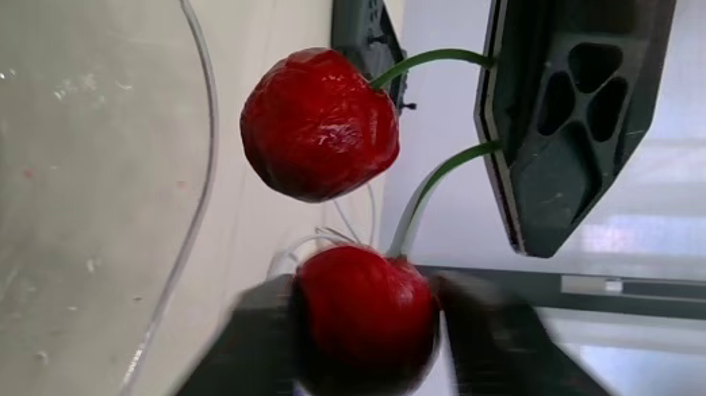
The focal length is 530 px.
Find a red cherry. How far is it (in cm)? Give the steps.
Location: (318, 130)
Opposite edges: (264, 76), (368, 180)
Span in the image = sqrt((368 - 264)^2 + (180 - 76)^2) = 147 px
True span ≈ 2.8 cm
Distance from the camera = focal length * true span / span in the image = 530 * 2.8 / 147 = 10.1 cm
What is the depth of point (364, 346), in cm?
8.9
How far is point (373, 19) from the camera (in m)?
0.49
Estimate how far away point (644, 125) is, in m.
0.09
